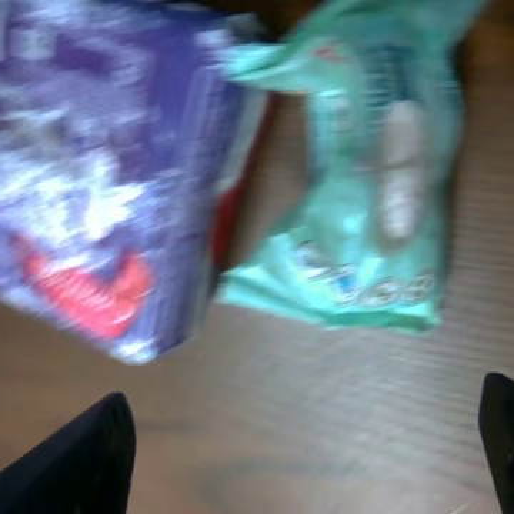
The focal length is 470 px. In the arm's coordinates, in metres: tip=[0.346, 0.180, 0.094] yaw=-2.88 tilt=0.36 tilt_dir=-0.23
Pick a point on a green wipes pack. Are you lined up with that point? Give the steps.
Green wipes pack: at (346, 269)
Where the gripper would land: (354, 312)
Offset right in the image ≈ -0.003 m
Offset up in the image ≈ 0.016 m
Image right, in the arm's axes = (cos(yaw), sin(yaw)) = (cos(-2.88), sin(-2.88)) = (-0.966, -0.259)
Image up, in the arm's axes = (-sin(yaw), cos(yaw)) = (0.259, -0.966)
Move = offset right × image right + offset up × image up = -0.003 × (-0.966, -0.259) + 0.016 × (0.259, -0.966) = (0.007, -0.015) m
Target = tip + move = (0.346, 0.180) + (0.007, -0.015) = (0.353, 0.165) m
Length of the move = √(0.007² + (-0.015)²) = 0.017 m
Lined up (within 0.02 m)? 0.017 < 0.02, so yes
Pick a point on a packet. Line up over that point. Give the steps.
Packet: at (79, 123)
Where the gripper would land: (354, 312)
Offset right in the image ≈ -0.084 m
Offset up in the image ≈ 0.060 m
Image right, in the arm's axes = (cos(yaw), sin(yaw)) = (cos(-2.88), sin(-2.88)) = (-0.966, -0.259)
Image up, in the arm's axes = (-sin(yaw), cos(yaw)) = (0.259, -0.966)
Move = offset right × image right + offset up × image up = -0.084 × (-0.966, -0.259) + 0.060 × (0.259, -0.966) = (0.097, -0.036) m
Target = tip + move = (0.346, 0.180) + (0.097, -0.036) = (0.443, 0.144) m
Length of the move = √(0.097² + (-0.036)²) = 0.103 m
Lined up before moving (within 0.02 m)? 0.103 ≥ 0.02, so no
